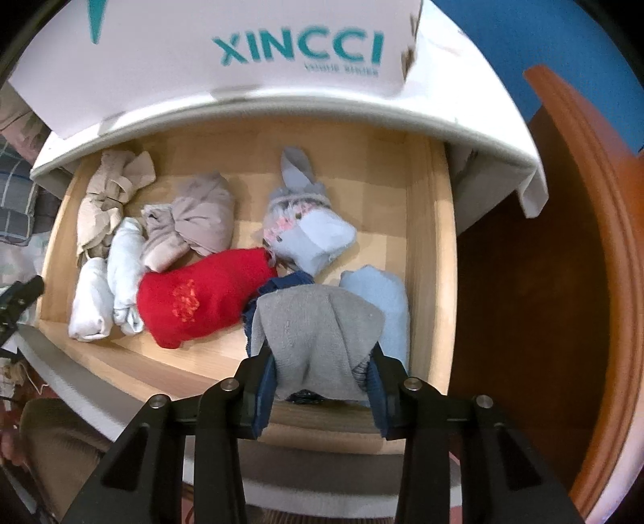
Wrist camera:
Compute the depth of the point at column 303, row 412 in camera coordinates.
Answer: approximately 16.4 cm
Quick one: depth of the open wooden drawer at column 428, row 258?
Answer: approximately 16.1 cm
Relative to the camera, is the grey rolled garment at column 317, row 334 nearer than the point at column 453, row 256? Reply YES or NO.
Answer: YES
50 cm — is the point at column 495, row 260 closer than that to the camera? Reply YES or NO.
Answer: YES
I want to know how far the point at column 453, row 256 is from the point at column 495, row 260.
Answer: approximately 17.0 cm
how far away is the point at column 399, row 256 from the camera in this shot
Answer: approximately 22.4 cm
